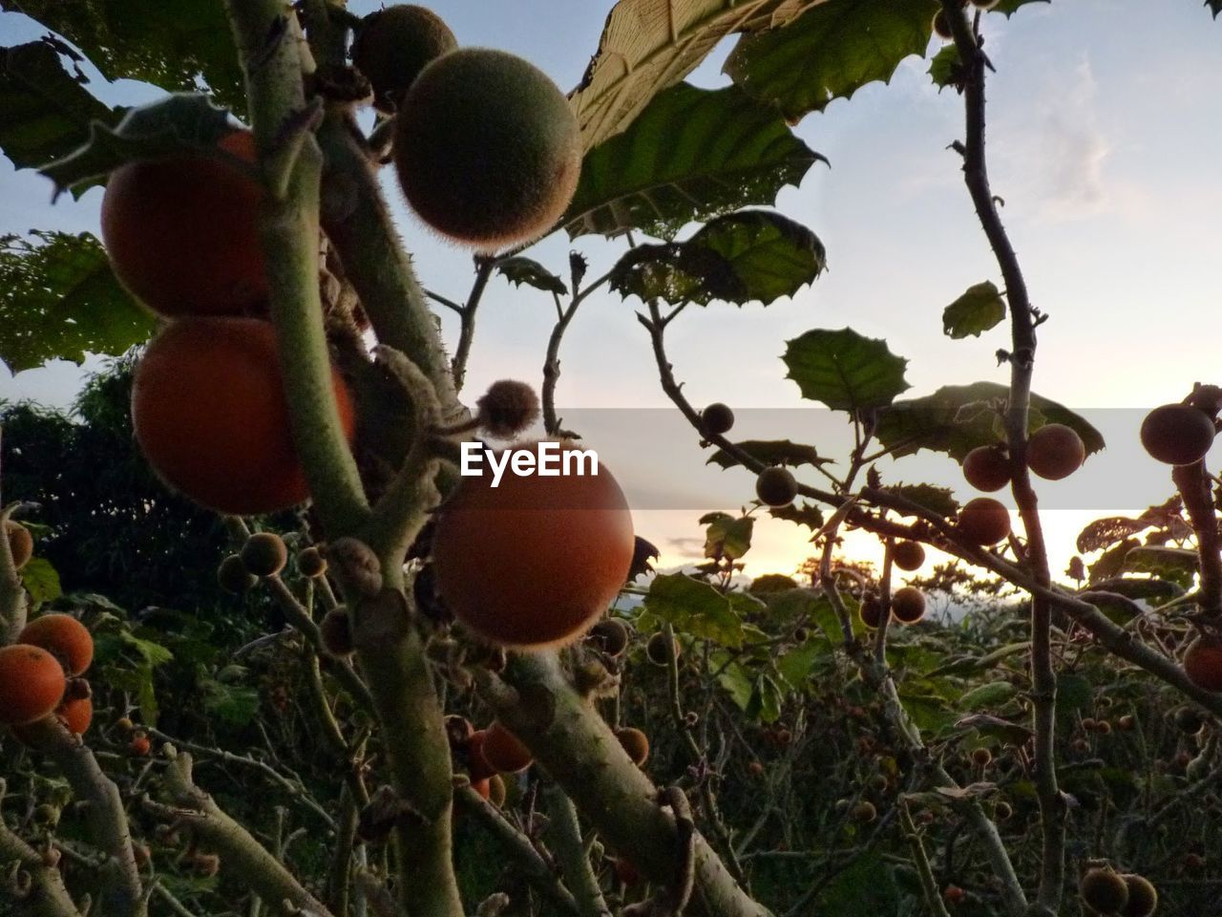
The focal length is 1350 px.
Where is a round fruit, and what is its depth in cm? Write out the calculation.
Location: (222, 415)
Opposite edges: (169, 326), (279, 509)
Size in the image = sqrt((279 - 169)^2 + (509 - 326)^2) = 214 px
Actual size ≈ 5.3 cm
Distance = focal length * actual size / size in the image = 1350 * 5.3 / 214 = 33.4 cm
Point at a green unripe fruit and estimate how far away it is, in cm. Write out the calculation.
Location: (487, 148)
Opposite edges: (454, 53), (518, 241)
Size in the image = sqrt((518 - 454)^2 + (241 - 53)^2) = 199 px
Actual size ≈ 5.3 cm
Distance = focal length * actual size / size in the image = 1350 * 5.3 / 199 = 36.0 cm
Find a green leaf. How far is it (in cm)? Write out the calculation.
Location: (687, 164)
Opposite edges: (570, 205), (792, 132)
Size in the image = sqrt((792 - 570)^2 + (205 - 132)^2) = 234 px
Actual size ≈ 10.6 cm
Distance = focal length * actual size / size in the image = 1350 * 10.6 / 234 = 61.2 cm
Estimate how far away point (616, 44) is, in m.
0.417
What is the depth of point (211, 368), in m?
0.328
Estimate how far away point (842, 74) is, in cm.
65.7
